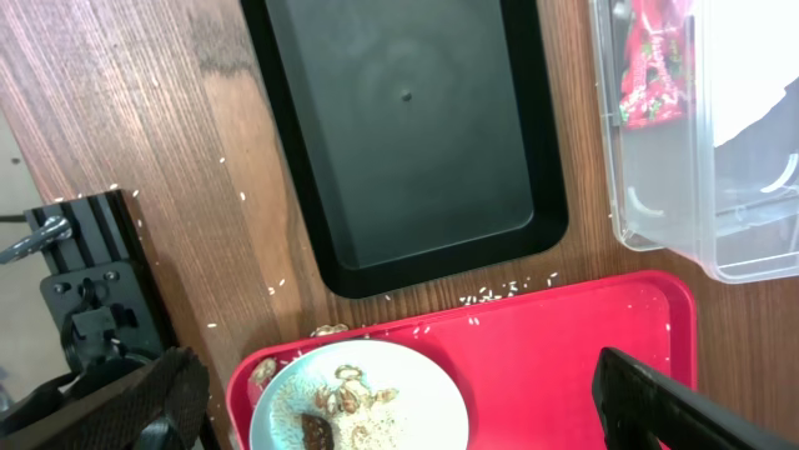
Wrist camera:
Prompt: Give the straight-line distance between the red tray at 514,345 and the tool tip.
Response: 29.4 centimeters

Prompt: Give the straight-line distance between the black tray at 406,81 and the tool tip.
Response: 25.7 centimeters

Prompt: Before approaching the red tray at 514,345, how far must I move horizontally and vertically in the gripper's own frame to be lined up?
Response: right by 10.1 centimeters / down by 18.2 centimeters

